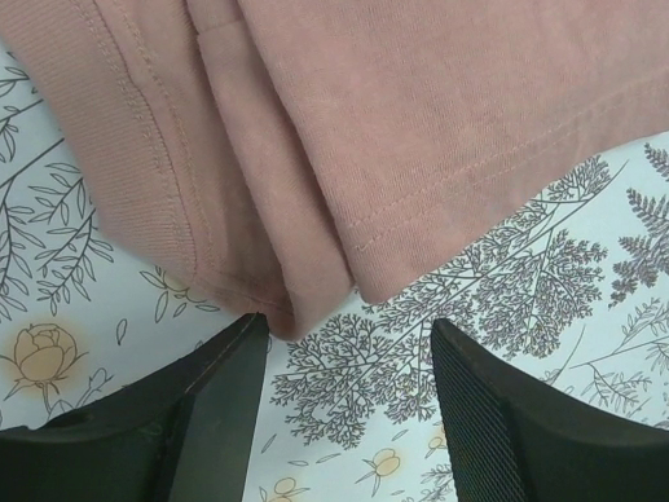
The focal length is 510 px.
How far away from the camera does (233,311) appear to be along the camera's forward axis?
0.520 ft

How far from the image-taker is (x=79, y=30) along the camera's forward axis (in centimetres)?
12.2

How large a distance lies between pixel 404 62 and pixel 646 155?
4.99 inches

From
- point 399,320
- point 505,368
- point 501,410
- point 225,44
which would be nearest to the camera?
point 501,410

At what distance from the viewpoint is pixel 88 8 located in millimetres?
121

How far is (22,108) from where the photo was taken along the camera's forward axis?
12.5cm

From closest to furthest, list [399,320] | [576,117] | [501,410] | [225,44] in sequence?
[501,410] < [225,44] < [576,117] < [399,320]

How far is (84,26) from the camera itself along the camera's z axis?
0.122 metres

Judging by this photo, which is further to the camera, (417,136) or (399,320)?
(399,320)

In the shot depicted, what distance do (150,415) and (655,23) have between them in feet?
0.553

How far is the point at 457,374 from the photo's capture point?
107 mm

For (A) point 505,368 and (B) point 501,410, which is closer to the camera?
(B) point 501,410

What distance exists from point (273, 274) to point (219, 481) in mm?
64

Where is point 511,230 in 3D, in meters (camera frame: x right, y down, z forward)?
(0.066, -0.007, 0.186)

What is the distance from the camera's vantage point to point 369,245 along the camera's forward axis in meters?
0.129

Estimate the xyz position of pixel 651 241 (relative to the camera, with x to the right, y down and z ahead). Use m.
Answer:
(0.136, -0.004, 0.212)

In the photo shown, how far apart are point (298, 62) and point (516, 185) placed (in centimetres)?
7.3

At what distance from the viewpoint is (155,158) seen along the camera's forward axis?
13.8cm

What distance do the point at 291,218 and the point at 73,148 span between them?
0.058m

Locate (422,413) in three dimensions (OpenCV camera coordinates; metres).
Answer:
(0.036, 0.066, 0.205)

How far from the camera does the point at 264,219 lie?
12.9cm

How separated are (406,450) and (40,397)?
0.137 metres

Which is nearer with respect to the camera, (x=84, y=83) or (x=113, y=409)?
(x=113, y=409)
